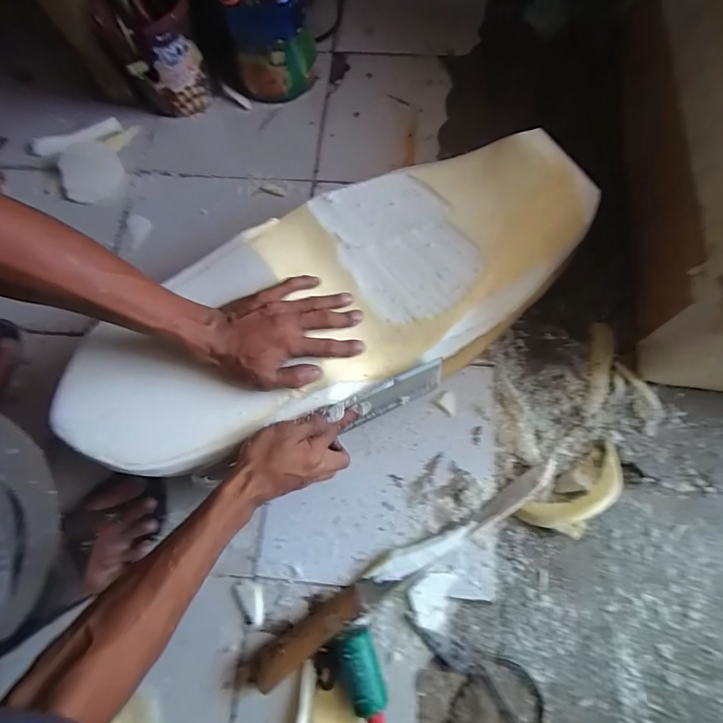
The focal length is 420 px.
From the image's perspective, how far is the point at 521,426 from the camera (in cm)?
56.6

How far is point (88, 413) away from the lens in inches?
17.59

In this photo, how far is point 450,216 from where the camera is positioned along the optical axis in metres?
0.521

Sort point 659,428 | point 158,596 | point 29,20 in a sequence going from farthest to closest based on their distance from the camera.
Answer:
point 29,20, point 659,428, point 158,596

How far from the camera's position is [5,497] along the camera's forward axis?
0.739ft

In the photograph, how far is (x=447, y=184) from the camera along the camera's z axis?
1.758 feet

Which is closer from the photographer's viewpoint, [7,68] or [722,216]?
[722,216]

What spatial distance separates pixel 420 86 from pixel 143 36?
433 mm

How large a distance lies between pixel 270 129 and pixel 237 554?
0.661 metres

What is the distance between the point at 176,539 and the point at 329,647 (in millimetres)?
234

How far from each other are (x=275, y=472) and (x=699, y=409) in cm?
55.8

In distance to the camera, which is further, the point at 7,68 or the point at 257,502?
the point at 7,68

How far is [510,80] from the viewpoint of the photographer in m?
0.704

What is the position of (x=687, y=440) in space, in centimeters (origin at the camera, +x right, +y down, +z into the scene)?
(42.6, 10.3, 55.4)

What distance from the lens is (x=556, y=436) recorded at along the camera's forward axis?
1.854ft

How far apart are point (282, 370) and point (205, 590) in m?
0.293

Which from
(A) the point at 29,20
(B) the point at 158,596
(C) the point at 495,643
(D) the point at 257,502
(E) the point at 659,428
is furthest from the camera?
(A) the point at 29,20

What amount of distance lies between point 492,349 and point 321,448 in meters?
0.295

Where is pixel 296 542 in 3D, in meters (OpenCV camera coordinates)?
(-0.082, 0.225, 0.528)

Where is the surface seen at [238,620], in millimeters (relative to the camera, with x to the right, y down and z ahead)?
(-146, 308, 503)

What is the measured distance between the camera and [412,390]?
20.70 inches

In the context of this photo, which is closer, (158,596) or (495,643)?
(158,596)

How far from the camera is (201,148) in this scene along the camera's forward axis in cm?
72.1
